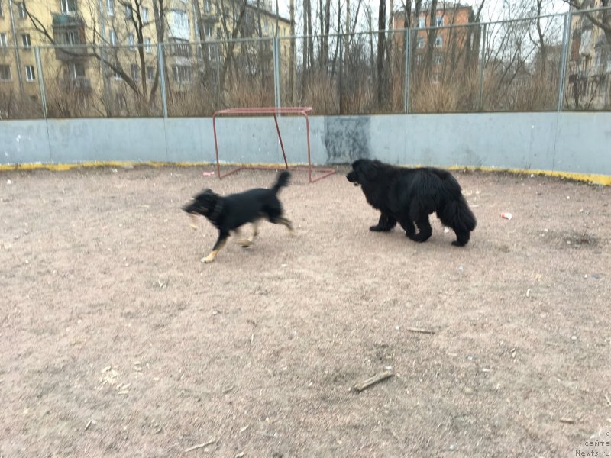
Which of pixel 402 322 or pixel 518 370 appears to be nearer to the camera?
pixel 518 370

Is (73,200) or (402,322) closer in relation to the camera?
(402,322)

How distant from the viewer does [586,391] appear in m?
2.83

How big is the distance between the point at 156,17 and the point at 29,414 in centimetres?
1948

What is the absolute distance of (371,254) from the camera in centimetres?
544

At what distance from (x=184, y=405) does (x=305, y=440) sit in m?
0.81

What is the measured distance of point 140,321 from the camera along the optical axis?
3.91 metres

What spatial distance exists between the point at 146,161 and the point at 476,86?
8844 mm

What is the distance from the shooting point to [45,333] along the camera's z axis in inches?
147

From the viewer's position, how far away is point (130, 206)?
8.17 meters

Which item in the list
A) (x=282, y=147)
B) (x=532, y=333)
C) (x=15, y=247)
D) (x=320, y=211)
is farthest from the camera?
(x=282, y=147)

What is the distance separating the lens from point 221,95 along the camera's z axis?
12.7 m

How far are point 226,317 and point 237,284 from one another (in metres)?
0.73

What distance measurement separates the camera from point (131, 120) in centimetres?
1261

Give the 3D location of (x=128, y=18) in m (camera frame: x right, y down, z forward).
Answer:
(-7.52, -8.95, 19.44)

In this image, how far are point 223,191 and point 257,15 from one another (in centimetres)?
1449

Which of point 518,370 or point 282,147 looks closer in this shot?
point 518,370

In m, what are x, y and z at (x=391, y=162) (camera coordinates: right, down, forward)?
(2.11, -1.64, 11.24)

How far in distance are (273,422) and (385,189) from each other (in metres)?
3.77

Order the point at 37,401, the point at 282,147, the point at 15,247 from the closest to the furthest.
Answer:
the point at 37,401, the point at 15,247, the point at 282,147

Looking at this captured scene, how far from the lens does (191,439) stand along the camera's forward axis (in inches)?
100

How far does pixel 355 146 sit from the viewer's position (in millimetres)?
11547

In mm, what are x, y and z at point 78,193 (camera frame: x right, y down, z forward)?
(-4617, -722, 9281)
